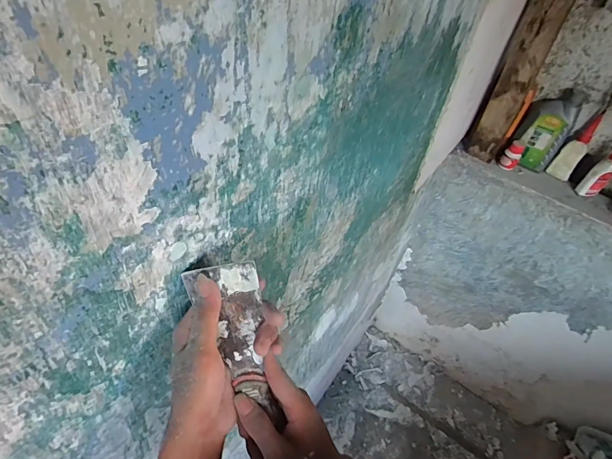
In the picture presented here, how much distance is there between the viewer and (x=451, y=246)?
1.234 m

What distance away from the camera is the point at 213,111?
0.804ft

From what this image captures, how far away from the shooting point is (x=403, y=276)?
143.4cm

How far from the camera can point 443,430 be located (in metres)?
1.474

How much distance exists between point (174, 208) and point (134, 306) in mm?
79

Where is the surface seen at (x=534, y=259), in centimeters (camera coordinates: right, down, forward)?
(62.9, 8.1, 109.6)

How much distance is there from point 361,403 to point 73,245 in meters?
1.530

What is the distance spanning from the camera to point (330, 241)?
585 millimetres

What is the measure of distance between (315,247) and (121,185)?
35.0 cm

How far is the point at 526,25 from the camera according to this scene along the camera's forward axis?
836mm

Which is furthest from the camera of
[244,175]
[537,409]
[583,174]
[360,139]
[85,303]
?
[537,409]

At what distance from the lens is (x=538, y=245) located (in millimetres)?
1071

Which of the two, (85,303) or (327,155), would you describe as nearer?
(85,303)

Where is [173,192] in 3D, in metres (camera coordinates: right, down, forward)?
(-0.088, -0.024, 0.252)

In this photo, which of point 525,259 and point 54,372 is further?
point 525,259

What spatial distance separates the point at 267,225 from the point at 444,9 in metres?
0.370

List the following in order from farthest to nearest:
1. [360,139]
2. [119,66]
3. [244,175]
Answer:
1. [360,139]
2. [244,175]
3. [119,66]

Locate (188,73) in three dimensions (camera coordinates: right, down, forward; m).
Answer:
(-0.066, -0.087, 0.215)

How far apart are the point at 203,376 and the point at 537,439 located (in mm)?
1537

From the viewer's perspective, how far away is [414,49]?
1.597 feet

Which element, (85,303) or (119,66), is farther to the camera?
(85,303)

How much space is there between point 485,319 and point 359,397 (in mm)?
579

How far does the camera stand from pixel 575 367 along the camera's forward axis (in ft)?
3.925
